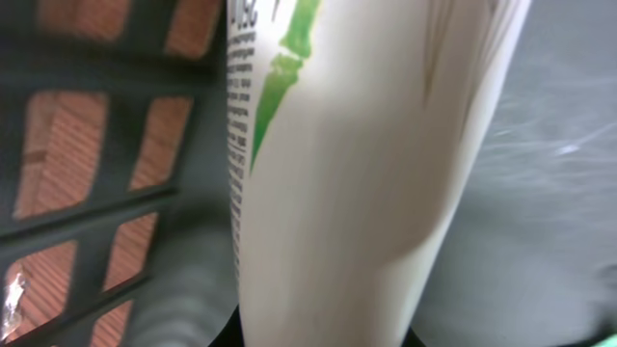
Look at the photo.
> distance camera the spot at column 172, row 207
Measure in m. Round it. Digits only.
0.16
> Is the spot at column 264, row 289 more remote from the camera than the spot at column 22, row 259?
nope
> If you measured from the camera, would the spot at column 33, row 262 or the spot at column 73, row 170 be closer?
spot at column 73, row 170
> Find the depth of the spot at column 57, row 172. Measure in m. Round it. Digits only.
0.18
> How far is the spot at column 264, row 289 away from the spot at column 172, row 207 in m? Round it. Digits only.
0.11
